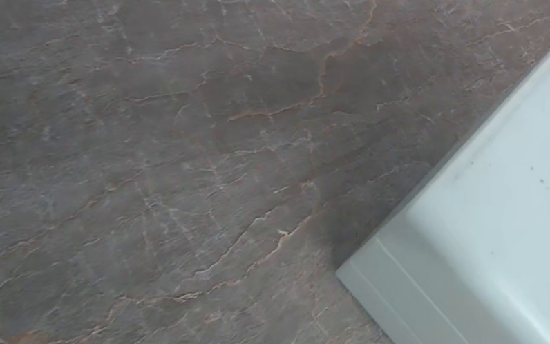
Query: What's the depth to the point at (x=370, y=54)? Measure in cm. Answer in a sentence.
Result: The distance between the lens and the point at (x=370, y=54) is 41.5 cm.
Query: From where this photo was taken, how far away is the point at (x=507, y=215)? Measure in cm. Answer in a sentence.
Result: Seen from the camera, the point at (x=507, y=215) lies at a depth of 19.5 cm.
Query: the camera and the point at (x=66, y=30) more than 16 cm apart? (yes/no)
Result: yes
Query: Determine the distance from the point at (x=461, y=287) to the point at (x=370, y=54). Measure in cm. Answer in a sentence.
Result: As the crow flies, the point at (x=461, y=287) to the point at (x=370, y=54) is 26.1 cm.
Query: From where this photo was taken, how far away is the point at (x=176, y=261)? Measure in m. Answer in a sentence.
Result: Along the camera's viewing axis, the point at (x=176, y=261) is 0.345 m out.
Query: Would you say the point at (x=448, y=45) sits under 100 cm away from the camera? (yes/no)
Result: yes
